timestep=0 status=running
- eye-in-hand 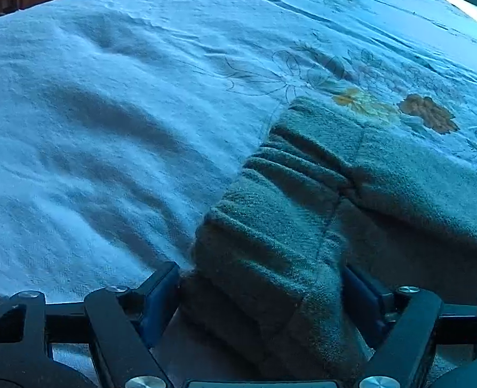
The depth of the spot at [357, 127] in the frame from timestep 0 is 20.4 cm.
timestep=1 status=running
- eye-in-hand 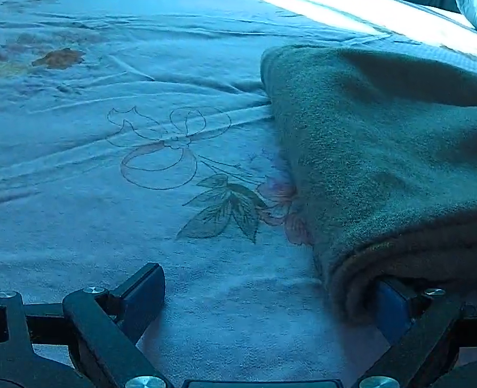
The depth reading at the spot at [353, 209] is 15.4 cm.
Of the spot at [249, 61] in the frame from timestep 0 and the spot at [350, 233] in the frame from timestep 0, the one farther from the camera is the spot at [249, 61] in the frame from timestep 0.
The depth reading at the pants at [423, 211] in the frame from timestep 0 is 16.1 cm.
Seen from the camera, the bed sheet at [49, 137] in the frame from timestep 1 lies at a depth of 25.9 cm.
